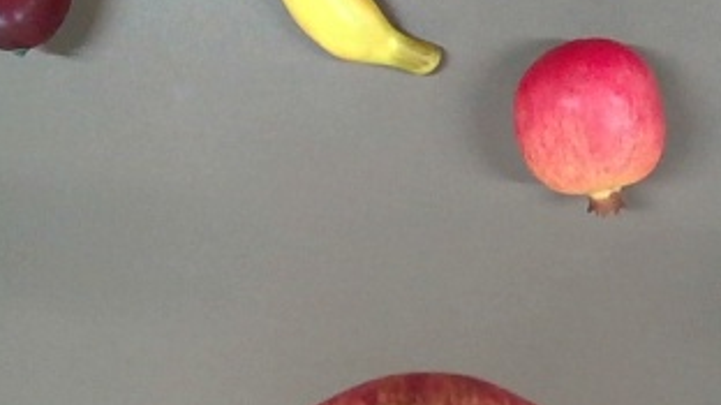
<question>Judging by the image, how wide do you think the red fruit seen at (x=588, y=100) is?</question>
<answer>3.0 inches</answer>
